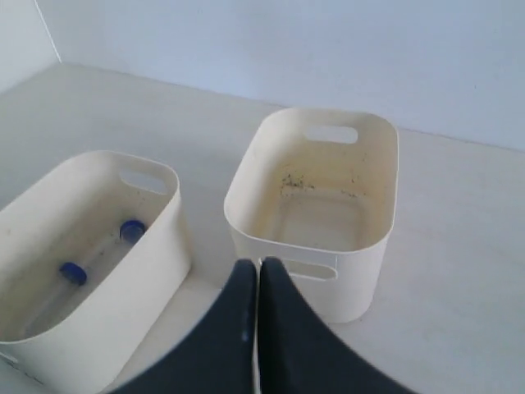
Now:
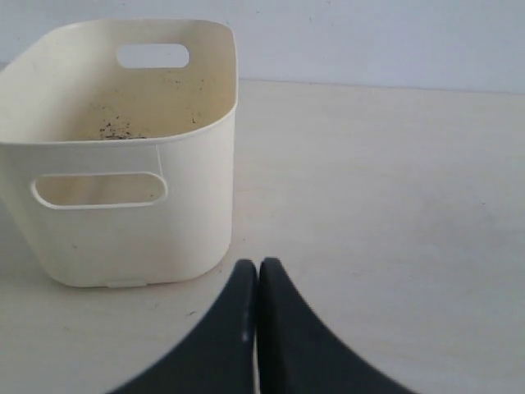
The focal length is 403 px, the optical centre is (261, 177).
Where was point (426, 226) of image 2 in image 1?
out of view
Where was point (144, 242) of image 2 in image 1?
[315, 297]
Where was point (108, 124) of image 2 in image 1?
[289, 175]
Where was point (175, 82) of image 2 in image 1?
[344, 153]
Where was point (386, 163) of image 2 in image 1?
[524, 247]
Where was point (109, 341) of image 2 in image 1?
hidden
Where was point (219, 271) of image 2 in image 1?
[361, 319]
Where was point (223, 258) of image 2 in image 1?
[365, 309]
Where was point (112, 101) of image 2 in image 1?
[294, 160]
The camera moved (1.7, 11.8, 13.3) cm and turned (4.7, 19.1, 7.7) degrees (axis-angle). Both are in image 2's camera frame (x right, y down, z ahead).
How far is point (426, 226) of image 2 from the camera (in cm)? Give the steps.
Same point in image 1: out of view, so can't triangulate
Depth ~ 38.3 cm
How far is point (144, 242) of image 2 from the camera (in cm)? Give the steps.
Same point in image 1: (315, 297)
Lens distortion: small
Corrected for the turn = (315, 297) rotated by (-4.7, -19.1, -7.7) degrees = (198, 335)
Shift in y = 335 - 242 = 93 px
Pixels from centre = 335 - 177 = 158 px
Depth = (focal length * move down - pixels from centre * move ahead) / shift = (403 * 11.8 - 158 * 13.3) / 93 = (4755.4 - 2101.4) / 93 = 2654 / 93 = 28.5 cm
